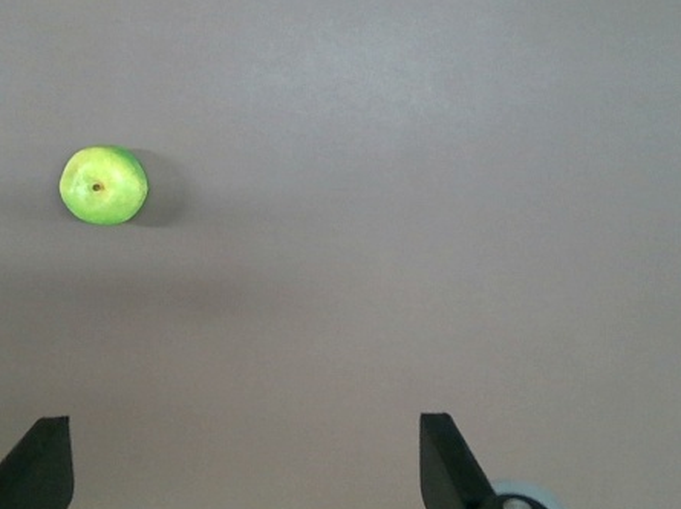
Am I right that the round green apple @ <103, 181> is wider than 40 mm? Yes.
